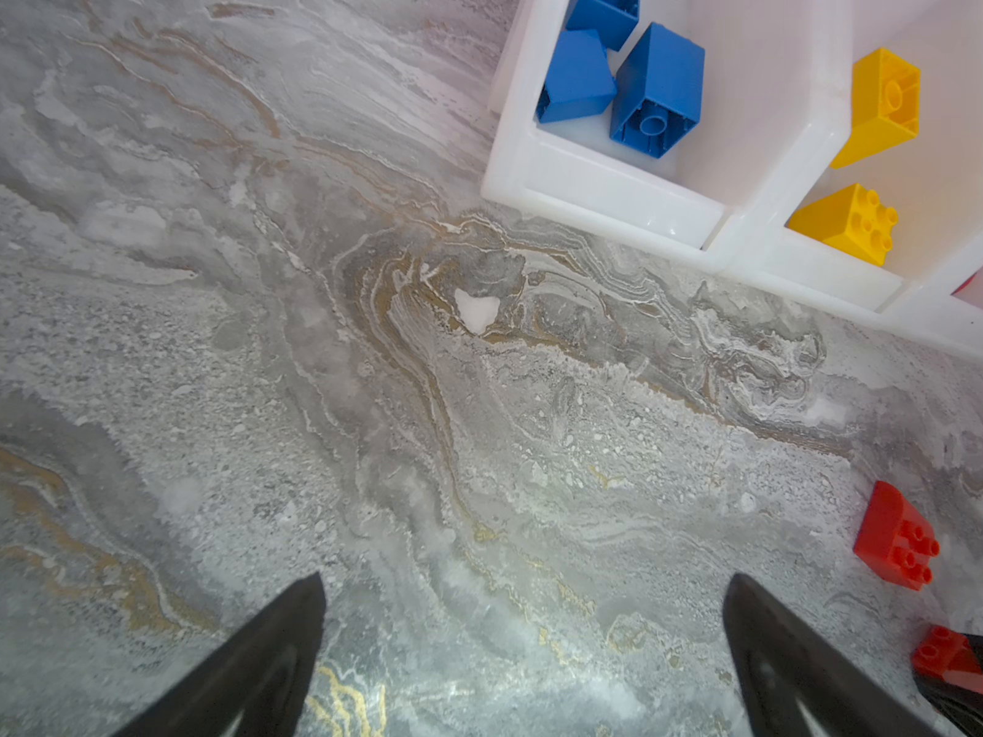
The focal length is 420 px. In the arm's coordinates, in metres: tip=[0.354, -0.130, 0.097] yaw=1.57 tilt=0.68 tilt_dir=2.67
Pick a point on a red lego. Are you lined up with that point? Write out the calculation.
Red lego: pixel (894, 546)
Where the gripper would land if lowered vertically: (449, 516)
Offset right in the image ≈ 0.253 m
Offset up in the image ≈ -0.032 m
Image right, in the arm's axes = (cos(yaw), sin(yaw)) = (cos(1.57), sin(1.57)) = (0.001, 1.000)
Image up, in the arm's axes = (-sin(yaw), cos(yaw)) = (-1.000, 0.001)
Move = offset right · image right + offset up · image up = 0.253 · (0.001, 1.000) + (-0.032) · (-1.000, 0.001) = (0.032, 0.253) m
Target = tip + move = (0.354, -0.130) + (0.032, 0.253) = (0.386, 0.123) m
Length of the move = √(0.032² + 0.253²) = 0.255 m
Lined up (within 0.02 m)? 0.255 ≥ 0.02, so no
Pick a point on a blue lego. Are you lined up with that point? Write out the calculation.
Blue lego: pixel (661, 72)
Where the gripper would land if lowered vertically: (449, 516)
Offset right in the image ≈ 0.088 m
Offset up in the image ≈ 0.187 m
Image right, in the arm's axes = (cos(yaw), sin(yaw)) = (cos(1.57), sin(1.57)) = (0.001, 1.000)
Image up, in the arm's axes = (-sin(yaw), cos(yaw)) = (-1.000, 0.001)
Move = offset right · image right + offset up · image up = 0.088 · (0.001, 1.000) + 0.187 · (-1.000, 0.001) = (-0.187, 0.088) m
Target = tip + move = (0.354, -0.130) + (-0.187, 0.088) = (0.167, -0.042) m
Length of the move = √((-0.187)² + 0.088²) = 0.207 m
Lined up (within 0.02 m)? 0.207 ≥ 0.02, so no
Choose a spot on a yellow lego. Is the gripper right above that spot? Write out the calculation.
Yellow lego: pixel (886, 80)
Where the gripper would land if lowered vertically: (449, 516)
Offset right in the image ≈ 0.193 m
Offset up in the image ≈ 0.187 m
Image right, in the arm's axes = (cos(yaw), sin(yaw)) = (cos(1.57), sin(1.57)) = (0.001, 1.000)
Image up, in the arm's axes = (-sin(yaw), cos(yaw)) = (-1.000, 0.001)
Move = offset right · image right + offset up · image up = 0.193 · (0.001, 1.000) + 0.187 · (-1.000, 0.001) = (-0.187, 0.193) m
Target = tip + move = (0.354, -0.130) + (-0.187, 0.193) = (0.167, 0.063) m
Length of the move = √((-0.187)² + 0.193²) = 0.269 m
Lined up (within 0.02 m)? 0.269 ≥ 0.02, so no
